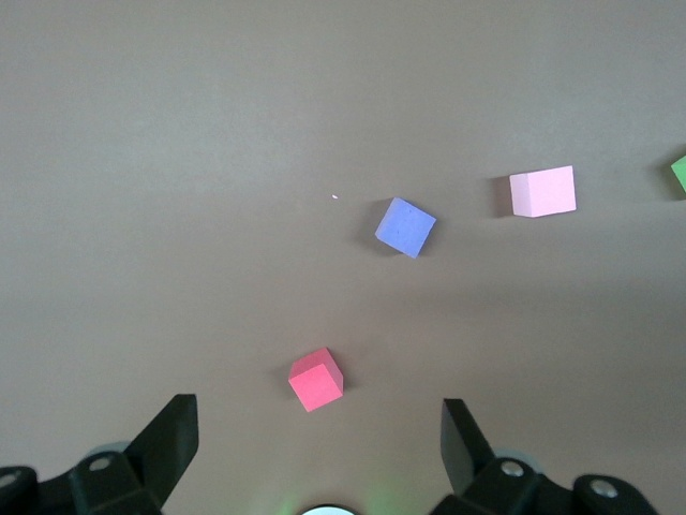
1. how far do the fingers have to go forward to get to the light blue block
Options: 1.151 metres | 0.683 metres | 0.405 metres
0.405 metres
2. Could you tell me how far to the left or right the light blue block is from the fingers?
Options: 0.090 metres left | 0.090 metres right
0.090 metres right
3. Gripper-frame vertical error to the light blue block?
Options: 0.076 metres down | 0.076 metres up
0.076 metres up
